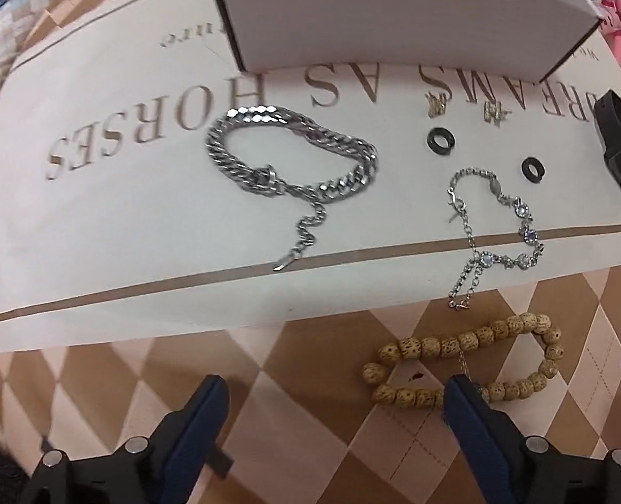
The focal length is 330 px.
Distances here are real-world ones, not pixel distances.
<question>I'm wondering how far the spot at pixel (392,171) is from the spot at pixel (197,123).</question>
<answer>9.7 cm.</answer>
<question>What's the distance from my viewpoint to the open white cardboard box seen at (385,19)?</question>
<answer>11.7 cm.</answer>
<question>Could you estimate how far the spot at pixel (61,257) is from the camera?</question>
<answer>13.8 cm.</answer>
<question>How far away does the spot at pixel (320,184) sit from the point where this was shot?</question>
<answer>13.9 cm.</answer>
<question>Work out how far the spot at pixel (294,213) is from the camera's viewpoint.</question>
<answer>13.7 cm.</answer>
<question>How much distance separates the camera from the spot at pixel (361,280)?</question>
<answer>13.2 cm.</answer>
